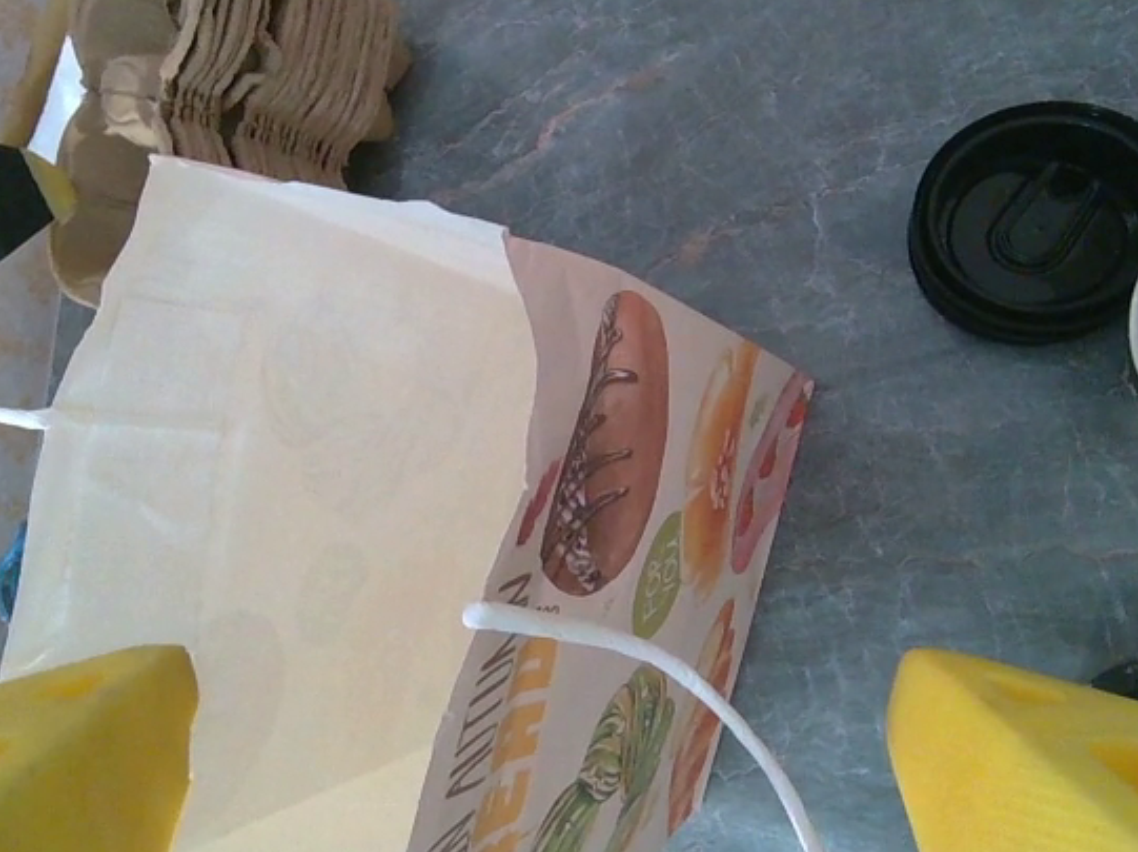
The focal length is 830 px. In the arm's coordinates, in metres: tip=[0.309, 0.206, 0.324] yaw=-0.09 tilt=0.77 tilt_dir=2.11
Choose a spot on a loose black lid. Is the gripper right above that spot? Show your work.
Loose black lid: at (1050, 217)
Where the gripper would land: (896, 548)
Gap right in the image ~ 0.068 m
Gap up in the image ~ 0.129 m
Image right, in the arm's axes = (cos(yaw), sin(yaw)) = (cos(-0.09), sin(-0.09)) = (0.996, -0.090)
Image up, in the arm's axes = (-sin(yaw), cos(yaw)) = (0.090, 0.996)
Move = gap right * image right + gap up * image up = 0.068 * (0.996, -0.090) + 0.129 * (0.090, 0.996) = (0.079, 0.122) m
New position = tip + move = (0.309, 0.206) + (0.079, 0.122) = (0.388, 0.328) m
Length of the move = sqrt(0.079**2 + 0.122**2) = 0.145 m
Lined up (within 0.02 m)? 0.145 >= 0.02, so no
